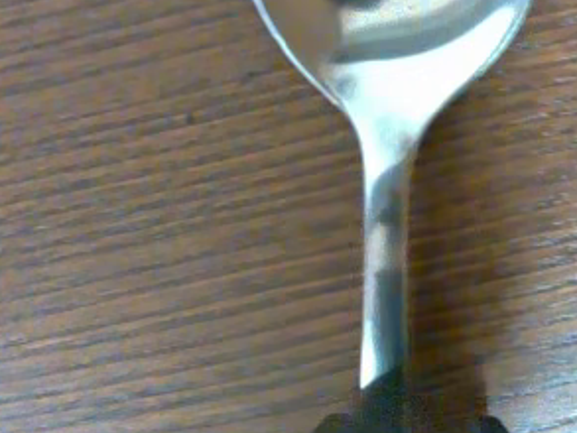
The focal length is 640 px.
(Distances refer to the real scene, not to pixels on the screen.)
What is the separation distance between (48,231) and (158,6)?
0.123ft

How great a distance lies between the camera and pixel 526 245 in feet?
0.29

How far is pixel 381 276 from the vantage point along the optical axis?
92 mm

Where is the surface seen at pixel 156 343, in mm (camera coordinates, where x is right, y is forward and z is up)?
(-19, 103, -19)

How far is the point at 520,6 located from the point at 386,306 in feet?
0.15

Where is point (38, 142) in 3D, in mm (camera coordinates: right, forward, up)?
(-36, 103, 11)

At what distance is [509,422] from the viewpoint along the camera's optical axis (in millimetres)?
93

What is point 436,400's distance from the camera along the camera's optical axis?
0.10 meters

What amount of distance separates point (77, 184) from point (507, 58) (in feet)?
0.22

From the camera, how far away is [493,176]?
89 millimetres

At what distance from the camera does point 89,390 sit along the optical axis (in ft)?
0.35

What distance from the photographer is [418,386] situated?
0.10 meters

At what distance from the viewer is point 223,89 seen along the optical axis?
0.315ft

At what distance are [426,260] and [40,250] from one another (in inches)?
2.29

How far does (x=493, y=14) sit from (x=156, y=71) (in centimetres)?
4.9

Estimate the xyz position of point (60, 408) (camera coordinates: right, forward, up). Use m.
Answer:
(-0.035, 0.107, -0.030)

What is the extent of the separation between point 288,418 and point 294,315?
0.053 feet

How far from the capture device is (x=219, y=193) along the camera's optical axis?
0.10 meters
